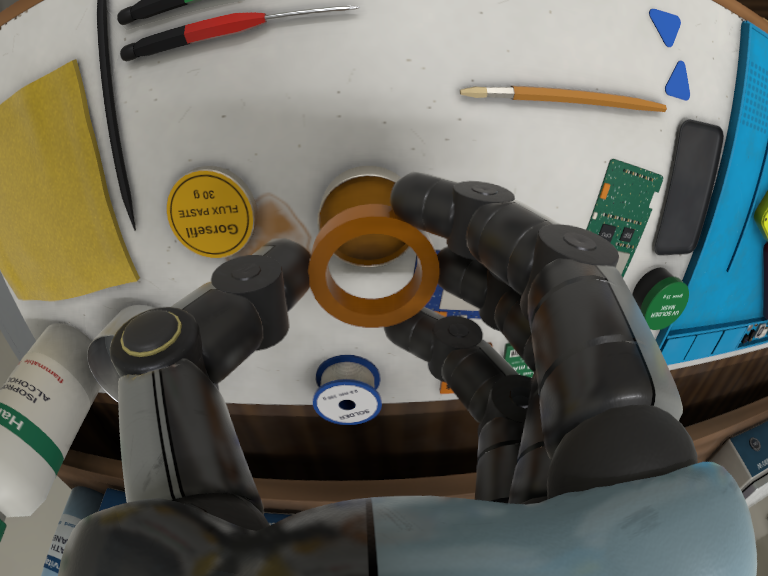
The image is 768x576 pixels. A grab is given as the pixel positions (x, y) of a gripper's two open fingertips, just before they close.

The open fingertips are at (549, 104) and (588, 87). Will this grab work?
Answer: No

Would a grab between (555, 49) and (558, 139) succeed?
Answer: Yes

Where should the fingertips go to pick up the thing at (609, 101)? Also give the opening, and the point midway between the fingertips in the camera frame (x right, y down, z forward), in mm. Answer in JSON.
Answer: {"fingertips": [[572, 122], [575, 69]], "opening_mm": 30, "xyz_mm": [101, -102, 168]}

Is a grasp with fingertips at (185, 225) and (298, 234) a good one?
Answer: No

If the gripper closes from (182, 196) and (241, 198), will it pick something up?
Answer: No

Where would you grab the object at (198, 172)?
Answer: [[165, 166], [260, 255]]

